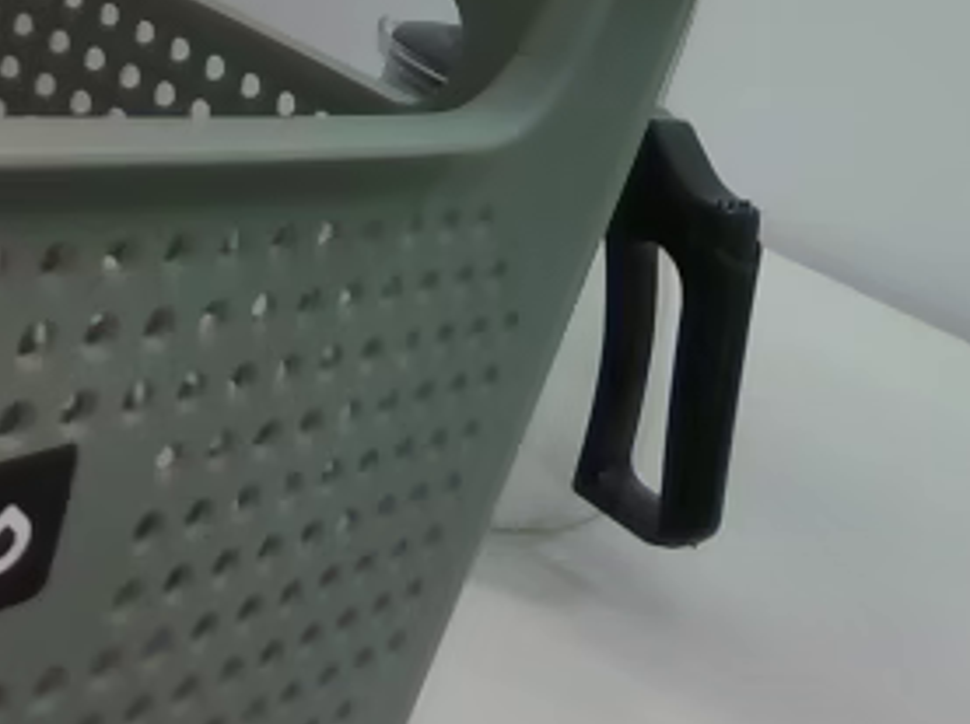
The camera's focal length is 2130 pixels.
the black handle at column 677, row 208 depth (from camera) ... 53.5cm
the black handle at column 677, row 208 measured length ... 10.4cm
